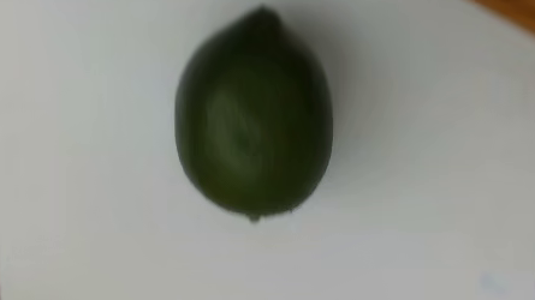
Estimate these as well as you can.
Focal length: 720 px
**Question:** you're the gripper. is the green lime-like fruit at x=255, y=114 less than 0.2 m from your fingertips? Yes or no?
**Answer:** yes

